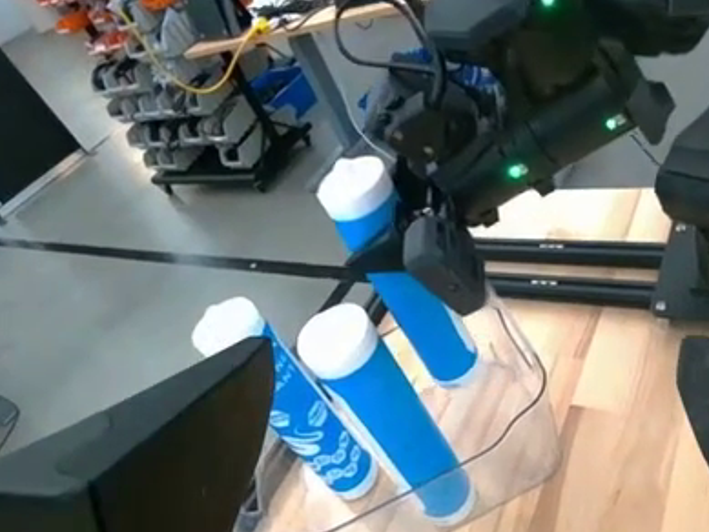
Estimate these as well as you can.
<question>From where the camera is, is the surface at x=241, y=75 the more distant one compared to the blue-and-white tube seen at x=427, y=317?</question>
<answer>yes</answer>
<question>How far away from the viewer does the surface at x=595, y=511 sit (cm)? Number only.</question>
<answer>42.2</answer>
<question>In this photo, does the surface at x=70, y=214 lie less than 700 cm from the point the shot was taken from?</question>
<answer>yes</answer>
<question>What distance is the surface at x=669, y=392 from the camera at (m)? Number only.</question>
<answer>0.461</answer>
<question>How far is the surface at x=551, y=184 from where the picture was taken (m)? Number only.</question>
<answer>0.336</answer>
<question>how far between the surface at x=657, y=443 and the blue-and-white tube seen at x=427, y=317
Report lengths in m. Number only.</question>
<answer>0.207</answer>
